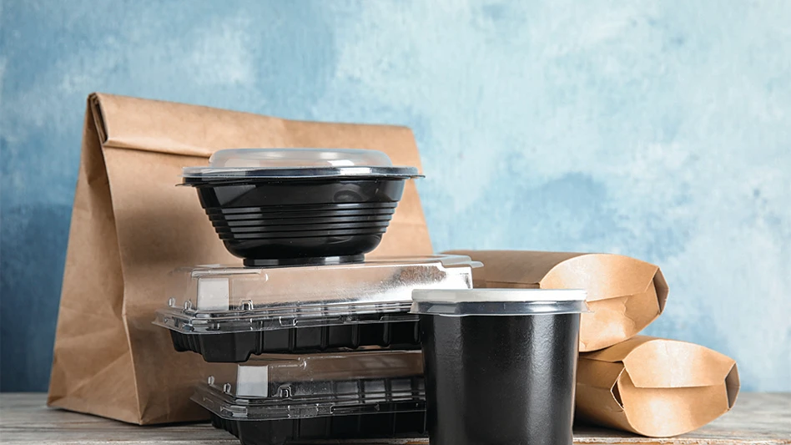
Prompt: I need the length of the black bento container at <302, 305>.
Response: 22.0 cm

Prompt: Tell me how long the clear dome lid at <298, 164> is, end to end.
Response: 16.3 cm

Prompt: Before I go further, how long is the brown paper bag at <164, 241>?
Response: 28.8 cm

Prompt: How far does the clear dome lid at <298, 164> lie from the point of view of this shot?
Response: 85.6 cm

